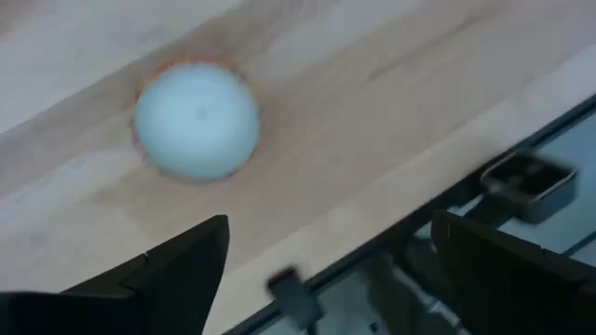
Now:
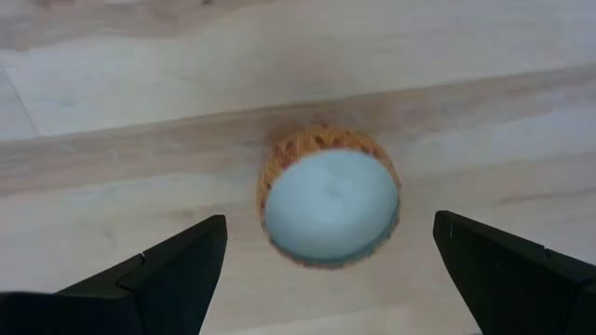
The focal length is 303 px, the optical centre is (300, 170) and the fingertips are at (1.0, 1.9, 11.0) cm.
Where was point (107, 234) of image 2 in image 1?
[45, 239]
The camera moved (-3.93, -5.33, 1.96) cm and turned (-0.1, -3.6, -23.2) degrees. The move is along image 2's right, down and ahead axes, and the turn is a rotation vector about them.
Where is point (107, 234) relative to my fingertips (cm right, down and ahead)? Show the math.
In image 1: (45, 239)
Lens distortion: small
Corrected for the turn = (45, 239) rotated by (0.1, 3.6, 23.2) degrees = (70, 138)
Parallax in y = 138 − 234 = -96 px
Pixels from centre = 138 − 170 = -32 px
Depth = (focal length × move down − pixels from centre × move ahead) ÷ parallax = (303 × (-5.33) − (-32) × 1.96) ÷ (-96) = (-1614.99 − (-62.72)) ÷ (-96) = -1552.27 ÷ (-96) = 16.2 cm
Right of the camera ≈ -10.5 cm
Down from the camera ≈ 3.5 cm
Offset = (right, down, depth) − fingertips = (-10.5, 3.5, 16.2) − (1.0, 1.9, 11.0) = (-11.5, 1.6, 5.2) cm
Between the fingers? no
